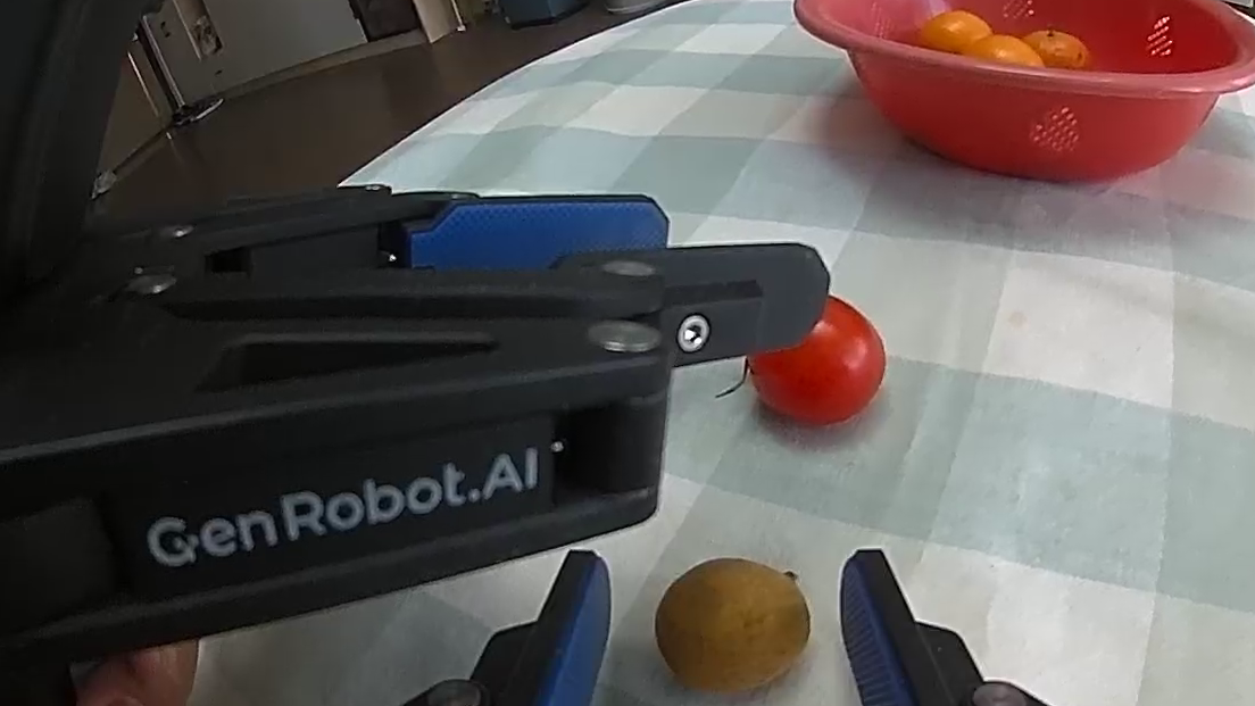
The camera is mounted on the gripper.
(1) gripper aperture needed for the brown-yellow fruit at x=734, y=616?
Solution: 2.8cm
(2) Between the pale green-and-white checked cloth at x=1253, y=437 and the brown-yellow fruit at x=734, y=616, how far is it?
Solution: 13.7cm
